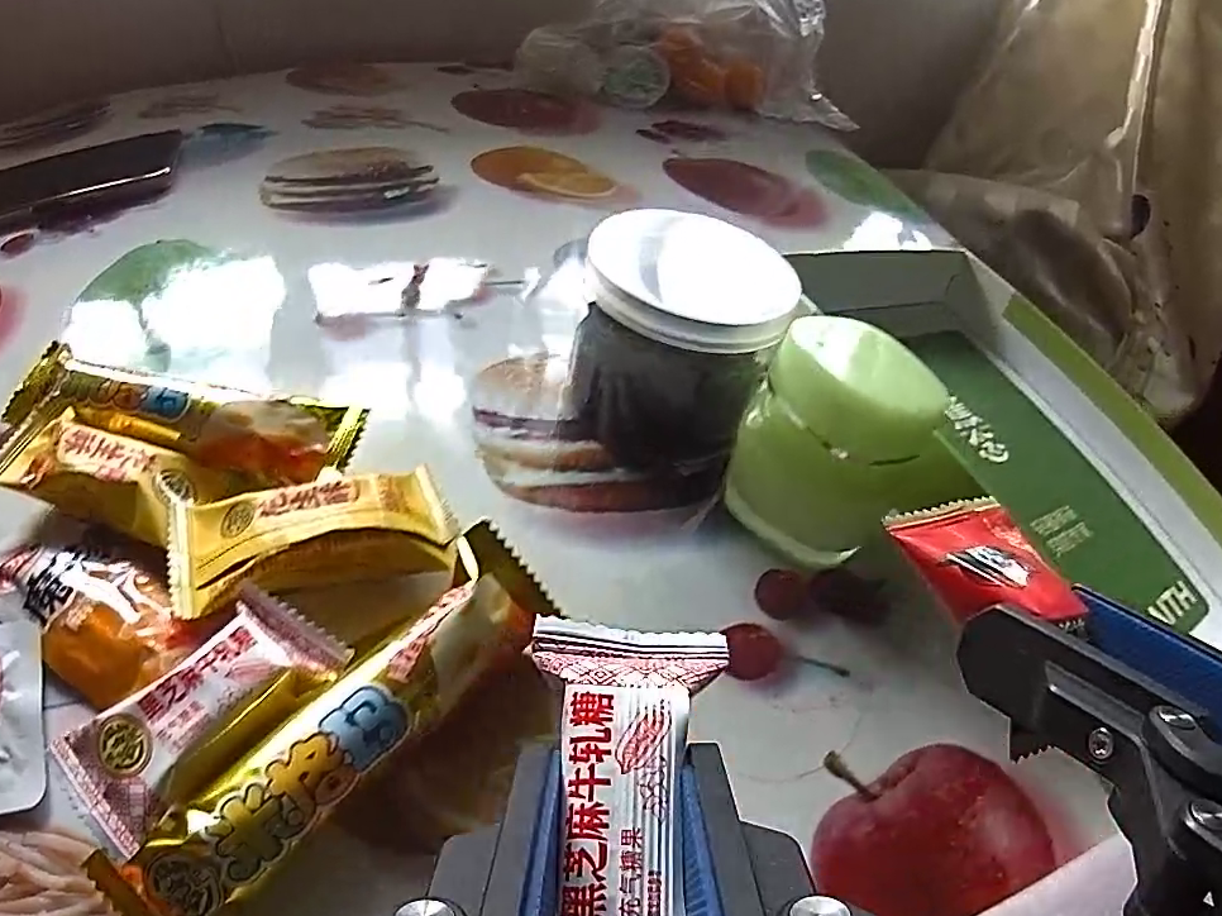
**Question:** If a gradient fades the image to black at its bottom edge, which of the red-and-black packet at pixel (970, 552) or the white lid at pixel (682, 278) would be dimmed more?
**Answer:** The red-and-black packet

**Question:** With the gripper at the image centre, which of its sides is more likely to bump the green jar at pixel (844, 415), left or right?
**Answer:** Right

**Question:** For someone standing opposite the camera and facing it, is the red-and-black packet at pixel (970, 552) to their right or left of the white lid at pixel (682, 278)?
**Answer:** Left

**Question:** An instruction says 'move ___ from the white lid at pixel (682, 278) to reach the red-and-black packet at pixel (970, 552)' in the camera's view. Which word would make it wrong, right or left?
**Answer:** Left

